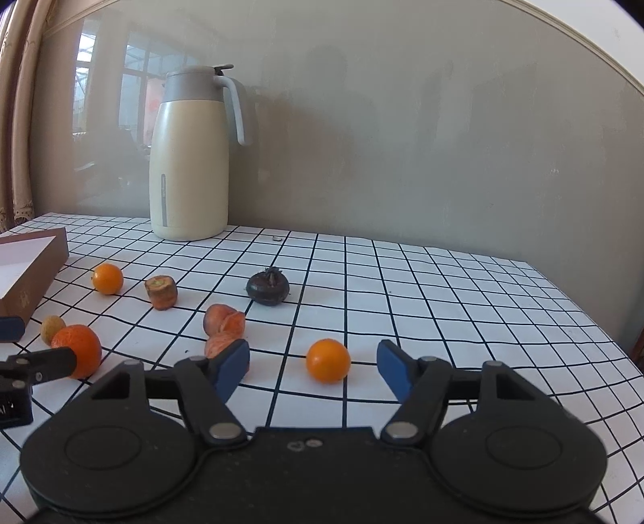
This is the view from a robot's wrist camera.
Moving straight at a fixed speed, which of the fruit located at [327, 357] or the cream thermos jug would take the camera more seconds to touch? Answer: the cream thermos jug
If the fruit located at [327, 357] rolls and bumps the cream thermos jug, does the cream thermos jug get pushed left or right as the camera sees it? Answer: left
If the robot grabbed at the view's centre and missed the cream thermos jug, which way should the next attempt move, right or left? Answer: left
Measuring in pixels up from the bottom edge of the photo, is the cream thermos jug at a lesser height than the fruit located at [327, 357]? Answer: no
Reading the picture as a north-up map, is the fruit located at [327, 357] further south than the cream thermos jug? Answer: yes
